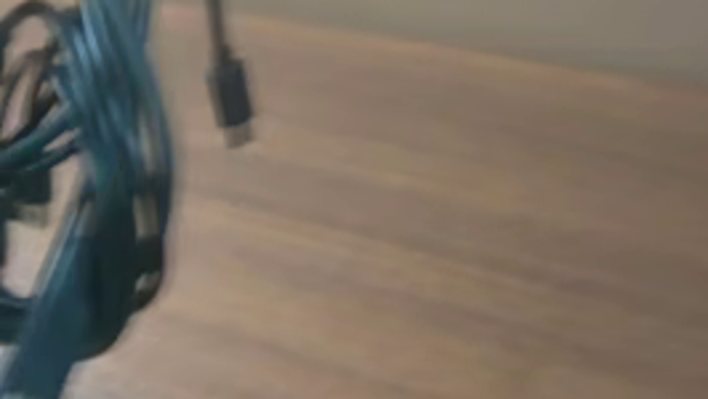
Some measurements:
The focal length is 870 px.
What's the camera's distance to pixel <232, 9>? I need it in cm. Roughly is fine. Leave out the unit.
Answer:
74
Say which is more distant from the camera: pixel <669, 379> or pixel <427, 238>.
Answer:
pixel <427, 238>
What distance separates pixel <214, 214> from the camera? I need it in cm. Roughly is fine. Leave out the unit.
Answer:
53
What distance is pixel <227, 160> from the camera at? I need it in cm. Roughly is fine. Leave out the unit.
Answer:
58
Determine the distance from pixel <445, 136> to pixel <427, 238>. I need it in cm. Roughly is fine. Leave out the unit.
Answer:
11
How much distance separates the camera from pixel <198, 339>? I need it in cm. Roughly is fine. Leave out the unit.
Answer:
46
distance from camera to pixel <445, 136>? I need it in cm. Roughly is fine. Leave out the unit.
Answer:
60
